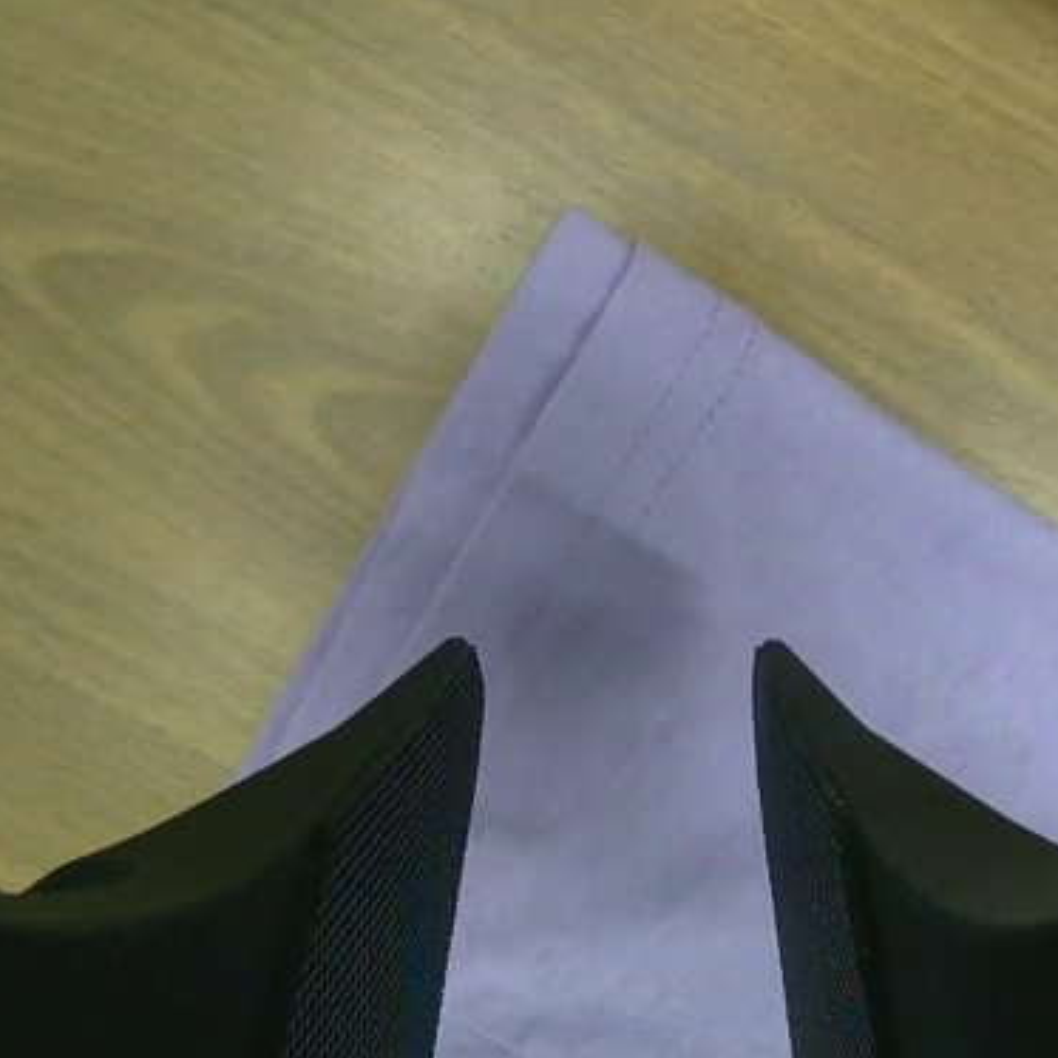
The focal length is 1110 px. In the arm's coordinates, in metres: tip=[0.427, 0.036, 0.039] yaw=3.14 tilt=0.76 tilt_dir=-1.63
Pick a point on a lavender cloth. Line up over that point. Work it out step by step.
Lavender cloth: at (645, 494)
Going straight down, the gripper lands at: (612, 616)
Offset right in the picture: about 0.006 m
Offset up in the picture: about 0.019 m
Picture right, in the arm's axes = (cos(yaw), sin(yaw)) = (cos(3.14), sin(3.14)) = (-1.000, 0.002)
Picture up, in the arm's axes = (-sin(yaw), cos(yaw)) = (-0.002, -1.000)
Move = offset right * picture right + offset up * picture up = 0.006 * (-1.000, 0.002) + 0.019 * (-0.002, -1.000) = (-0.006, -0.019) m
New position = tip + move = (0.427, 0.036) + (-0.006, -0.019) = (0.421, 0.017) m
Distance to move = sqrt((-0.006)^2 + (-0.019)^2) = 0.01992 m
Lined up before the move (within 0.02 m)? 0.01992 < 0.02, so yes
